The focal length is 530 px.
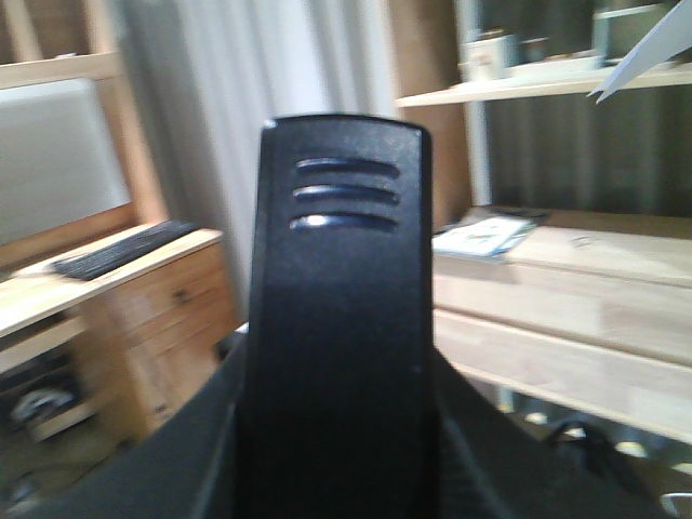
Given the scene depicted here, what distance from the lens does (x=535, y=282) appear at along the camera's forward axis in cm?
100.2

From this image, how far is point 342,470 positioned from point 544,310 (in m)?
1.009

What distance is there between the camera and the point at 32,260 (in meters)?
1.580

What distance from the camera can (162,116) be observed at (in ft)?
6.810

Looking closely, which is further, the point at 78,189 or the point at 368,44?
the point at 78,189

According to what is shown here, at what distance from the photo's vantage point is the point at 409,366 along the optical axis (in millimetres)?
88

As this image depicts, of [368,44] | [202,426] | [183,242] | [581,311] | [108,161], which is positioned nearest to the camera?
[202,426]

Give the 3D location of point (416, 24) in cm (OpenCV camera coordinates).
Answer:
(17.0, -43.8, 111.1)

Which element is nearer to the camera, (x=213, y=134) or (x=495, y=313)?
(x=495, y=313)

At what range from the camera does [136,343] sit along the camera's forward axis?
1.374 m

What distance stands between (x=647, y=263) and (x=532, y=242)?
209 millimetres

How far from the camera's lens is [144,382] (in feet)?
4.633

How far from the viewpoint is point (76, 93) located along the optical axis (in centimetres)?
174.0

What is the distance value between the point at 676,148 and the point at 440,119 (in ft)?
1.514

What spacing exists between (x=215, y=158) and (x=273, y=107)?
418 mm

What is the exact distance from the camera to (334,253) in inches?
3.66

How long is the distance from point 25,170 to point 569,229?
156.0 centimetres

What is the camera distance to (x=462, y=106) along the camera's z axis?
1267mm

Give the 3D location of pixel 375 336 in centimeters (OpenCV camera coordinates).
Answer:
(0.7, 1.7, 9.1)

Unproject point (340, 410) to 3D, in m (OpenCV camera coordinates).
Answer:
(0.001, 0.028, 0.087)

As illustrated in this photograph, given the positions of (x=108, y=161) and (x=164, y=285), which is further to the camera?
(x=108, y=161)

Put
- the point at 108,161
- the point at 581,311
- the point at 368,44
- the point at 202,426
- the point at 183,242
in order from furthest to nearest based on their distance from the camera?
the point at 108,161 > the point at 183,242 > the point at 368,44 > the point at 581,311 > the point at 202,426

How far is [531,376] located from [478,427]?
1.087 m
